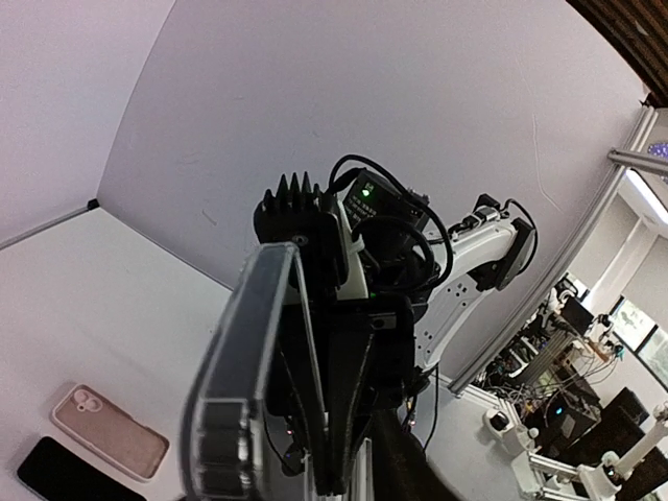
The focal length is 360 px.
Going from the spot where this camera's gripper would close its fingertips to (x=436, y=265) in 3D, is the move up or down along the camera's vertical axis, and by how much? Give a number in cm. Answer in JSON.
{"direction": "up", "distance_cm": 3.2}

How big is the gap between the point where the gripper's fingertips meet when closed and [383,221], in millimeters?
171

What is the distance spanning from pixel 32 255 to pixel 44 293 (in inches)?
4.07

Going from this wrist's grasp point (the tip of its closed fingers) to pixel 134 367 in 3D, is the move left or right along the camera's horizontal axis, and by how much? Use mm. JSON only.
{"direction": "left", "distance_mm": 283}

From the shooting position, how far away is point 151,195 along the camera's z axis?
2.486ft

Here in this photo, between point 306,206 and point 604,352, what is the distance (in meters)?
3.089

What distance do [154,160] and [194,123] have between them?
5.14 inches

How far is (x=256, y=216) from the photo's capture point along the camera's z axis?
0.150 metres

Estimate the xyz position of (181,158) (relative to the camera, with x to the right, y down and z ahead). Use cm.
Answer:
(-31.4, -19.1, 72.5)

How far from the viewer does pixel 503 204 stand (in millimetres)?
689

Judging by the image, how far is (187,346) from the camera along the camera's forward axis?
56.0 centimetres

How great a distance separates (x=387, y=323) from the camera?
0.197 m

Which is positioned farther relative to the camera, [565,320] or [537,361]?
[537,361]

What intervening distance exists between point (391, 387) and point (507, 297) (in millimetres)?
691

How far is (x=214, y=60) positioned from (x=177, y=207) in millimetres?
336

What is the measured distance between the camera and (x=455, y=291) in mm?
522

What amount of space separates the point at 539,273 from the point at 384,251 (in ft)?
2.214

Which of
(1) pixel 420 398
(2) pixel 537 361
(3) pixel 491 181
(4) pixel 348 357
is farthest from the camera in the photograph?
(2) pixel 537 361

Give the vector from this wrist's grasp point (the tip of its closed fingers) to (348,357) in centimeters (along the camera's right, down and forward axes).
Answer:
(1.1, -0.1, 6.5)

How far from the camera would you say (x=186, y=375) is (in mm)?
505

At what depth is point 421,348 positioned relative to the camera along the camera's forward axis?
0.570 metres

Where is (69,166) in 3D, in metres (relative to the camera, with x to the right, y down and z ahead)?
(-0.529, -0.163, 0.596)

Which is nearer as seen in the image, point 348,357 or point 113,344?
point 348,357

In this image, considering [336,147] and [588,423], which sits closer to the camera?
[336,147]

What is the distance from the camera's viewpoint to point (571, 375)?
9.713 feet

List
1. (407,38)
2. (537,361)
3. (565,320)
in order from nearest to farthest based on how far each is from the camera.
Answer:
(407,38), (565,320), (537,361)

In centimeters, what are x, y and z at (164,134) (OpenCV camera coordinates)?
(-35.4, -24.6, 71.0)
